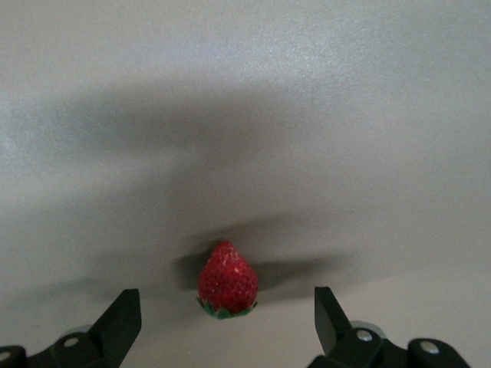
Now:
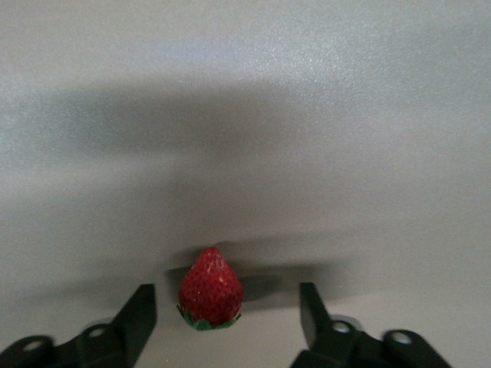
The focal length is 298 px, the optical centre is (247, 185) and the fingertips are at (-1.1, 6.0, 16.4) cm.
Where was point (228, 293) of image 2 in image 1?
[244, 282]
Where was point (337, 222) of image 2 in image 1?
[342, 209]
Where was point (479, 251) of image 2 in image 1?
[479, 228]
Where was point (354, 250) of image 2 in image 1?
[360, 234]
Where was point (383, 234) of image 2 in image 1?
[387, 217]
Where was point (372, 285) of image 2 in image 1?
[380, 267]
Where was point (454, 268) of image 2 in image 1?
[457, 245]
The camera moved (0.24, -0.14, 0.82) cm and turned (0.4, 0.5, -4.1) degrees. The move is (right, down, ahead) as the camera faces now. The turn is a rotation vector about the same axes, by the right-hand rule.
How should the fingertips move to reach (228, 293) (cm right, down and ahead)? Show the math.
Match in image 1: (244, 282)
Lens distortion: small
Corrected for the turn = (244, 282) rotated by (-0.4, -0.5, 4.1) degrees = (234, 284)
Disparity in y = 284 − 293 = -9 px, too small to triangulate
Depth ≈ 13.8 cm
Right of the camera = (x − centre x) × depth ÷ focal length = (228 − 247) × 13.8 ÷ 298 = -0.9 cm
Down from the camera = (y − centre y) × depth ÷ focal length = (293 − 185) × 13.8 ÷ 298 = 5.0 cm
Offset = (right, down, depth) − fingertips = (-0.9, 5.0, 13.8) − (-1.1, 6.0, 16.4) = (0.2, -1.0, -2.6) cm
Would closing now pinch that exact spot? maybe
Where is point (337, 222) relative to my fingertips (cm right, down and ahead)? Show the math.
Match in image 1: (342, 209)
Lens distortion: small
Corrected for the turn = (342, 209) rotated by (-0.4, -0.5, 4.1) degrees = (337, 218)
Disparity in y = 218 − 222 = -4 px, too small to triangulate
Depth ≈ 15.0 cm
Right of the camera = (x − centre x) × depth ÷ focal length = (337 − 247) × 15.0 ÷ 298 = 4.5 cm
Down from the camera = (y − centre y) × depth ÷ focal length = (222 − 185) × 15.0 ÷ 298 = 1.9 cm
Offset = (right, down, depth) − fingertips = (4.5, 1.9, 15.0) − (-1.1, 6.0, 16.4) = (5.6, -4.1, -1.4) cm
Would closing now pinch that exact spot? no
